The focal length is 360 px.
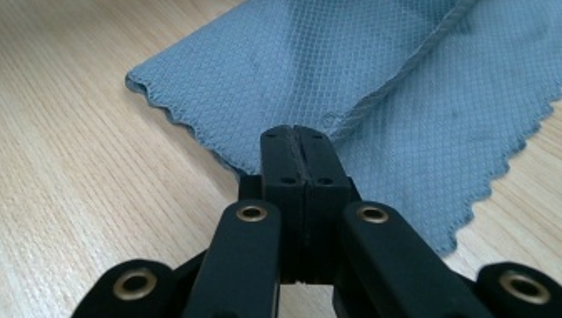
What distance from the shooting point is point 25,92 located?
14.7 centimetres

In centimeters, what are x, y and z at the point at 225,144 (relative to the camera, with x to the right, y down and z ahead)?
(-1.8, -0.5, 12.0)

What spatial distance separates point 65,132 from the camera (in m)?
0.14

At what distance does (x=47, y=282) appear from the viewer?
10.8cm

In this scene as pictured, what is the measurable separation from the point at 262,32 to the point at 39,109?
0.10 m

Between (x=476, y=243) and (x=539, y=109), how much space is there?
2.91 inches

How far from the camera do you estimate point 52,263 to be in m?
0.11

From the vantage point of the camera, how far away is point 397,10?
186 millimetres

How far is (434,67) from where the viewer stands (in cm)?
16.6

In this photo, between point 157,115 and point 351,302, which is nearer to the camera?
point 351,302

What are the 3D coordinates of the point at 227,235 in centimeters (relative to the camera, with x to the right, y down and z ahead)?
(-0.9, 1.3, 6.3)

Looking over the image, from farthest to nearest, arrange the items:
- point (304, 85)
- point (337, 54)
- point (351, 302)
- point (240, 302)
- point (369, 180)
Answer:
point (337, 54) → point (304, 85) → point (369, 180) → point (351, 302) → point (240, 302)

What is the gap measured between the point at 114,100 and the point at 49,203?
49 mm

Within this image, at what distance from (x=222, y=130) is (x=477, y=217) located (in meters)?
0.09

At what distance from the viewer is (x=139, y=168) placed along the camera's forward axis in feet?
0.43

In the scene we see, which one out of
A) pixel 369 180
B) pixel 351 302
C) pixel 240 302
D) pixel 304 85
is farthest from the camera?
pixel 304 85

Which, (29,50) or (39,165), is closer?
(39,165)

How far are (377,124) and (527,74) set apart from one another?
0.273 ft

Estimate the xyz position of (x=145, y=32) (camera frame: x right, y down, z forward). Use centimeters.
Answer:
(-6.6, -6.2, 17.0)

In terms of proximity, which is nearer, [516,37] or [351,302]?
[351,302]

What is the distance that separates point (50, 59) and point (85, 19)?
0.03 m

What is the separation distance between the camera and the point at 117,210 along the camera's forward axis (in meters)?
0.12

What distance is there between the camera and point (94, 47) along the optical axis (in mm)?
163
